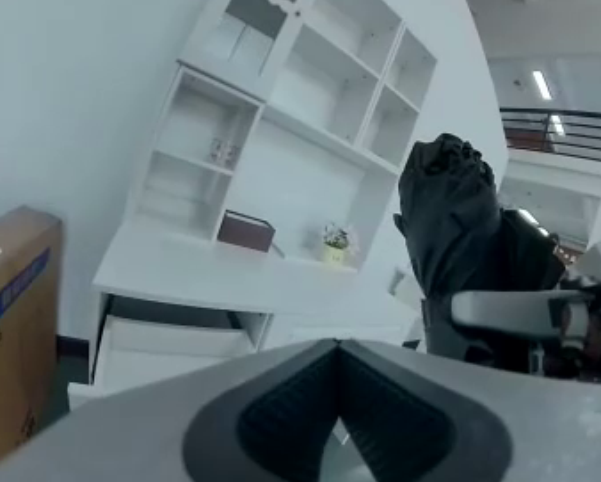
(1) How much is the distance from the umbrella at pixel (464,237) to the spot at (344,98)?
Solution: Around 109.4 centimeters
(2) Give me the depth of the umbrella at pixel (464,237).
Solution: Around 17.1 centimeters
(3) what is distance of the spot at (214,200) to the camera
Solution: Around 95.9 centimeters
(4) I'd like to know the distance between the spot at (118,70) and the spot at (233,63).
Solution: Around 42.8 centimeters
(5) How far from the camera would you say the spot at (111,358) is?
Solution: Around 52.1 centimeters
